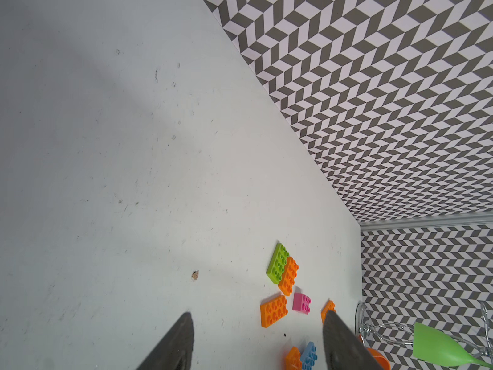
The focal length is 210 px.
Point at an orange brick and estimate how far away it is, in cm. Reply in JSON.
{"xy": [272, 310], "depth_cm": 35.5}
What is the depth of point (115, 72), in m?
0.217
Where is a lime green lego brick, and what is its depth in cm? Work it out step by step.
Location: (275, 271)
Endpoints: (271, 280), (284, 246)
Apparent span = sqrt((284 - 271)^2 + (280 - 246)^2) = 36 px
Physical span ≈ 6.4 cm
Depth = focal length * physical span / apparent span = 210 * 6.4 / 36 = 37.3 cm
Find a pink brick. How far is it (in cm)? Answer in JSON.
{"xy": [301, 301], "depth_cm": 41.6}
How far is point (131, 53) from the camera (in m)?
0.233
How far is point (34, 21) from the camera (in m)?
0.174
